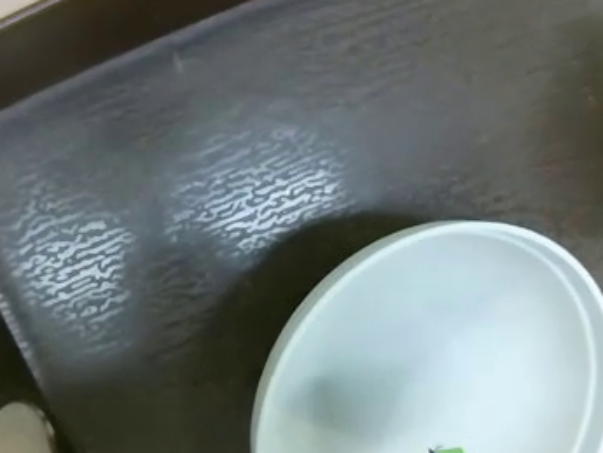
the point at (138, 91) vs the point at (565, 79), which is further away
The point at (565, 79), it's more distant.
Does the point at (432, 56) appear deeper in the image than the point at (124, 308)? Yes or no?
yes
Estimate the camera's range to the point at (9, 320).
Its depth is about 6.9 in.
